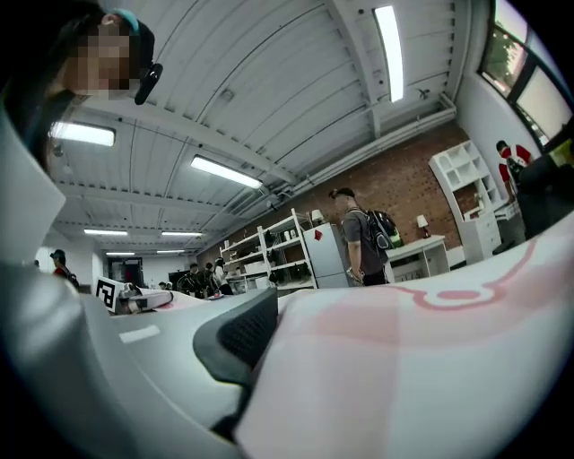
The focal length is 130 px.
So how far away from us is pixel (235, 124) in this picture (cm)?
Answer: 140.1 cm
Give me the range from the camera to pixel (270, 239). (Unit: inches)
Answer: 105.5 in
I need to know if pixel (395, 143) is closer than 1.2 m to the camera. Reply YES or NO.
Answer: NO
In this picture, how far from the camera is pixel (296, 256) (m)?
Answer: 2.961 m
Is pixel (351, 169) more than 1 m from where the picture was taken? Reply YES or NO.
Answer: YES
